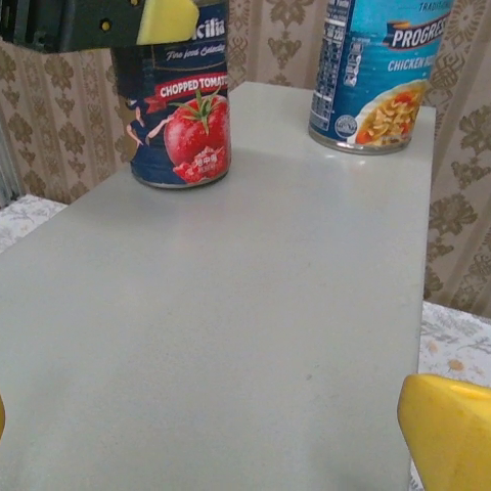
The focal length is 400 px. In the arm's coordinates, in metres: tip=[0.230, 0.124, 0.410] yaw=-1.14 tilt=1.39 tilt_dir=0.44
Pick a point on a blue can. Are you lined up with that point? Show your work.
Blue can: at (381, 43)
Where the gripper would land, going straight down: (202, 489)
Error right in the image: about 0.125 m
Error up in the image: about 0.242 m
Image right, in the arm's axes = (cos(yaw), sin(yaw)) = (cos(-1.14), sin(-1.14)) = (0.418, -0.909)
Image up, in the arm's axes = (-sin(yaw), cos(yaw)) = (0.909, 0.418)
Move = error right * image right + error up * image up = 0.125 * (0.418, -0.909) + 0.242 * (0.909, 0.418) = (0.272, -0.012) m
New position = tip + move = (0.230, 0.124) + (0.272, -0.012) = (0.502, 0.112) m
Length of the move = sqrt(0.272^2 + (-0.012)^2) = 0.272 m
Lined up (within 0.02 m)? 0.272 >= 0.02, so no
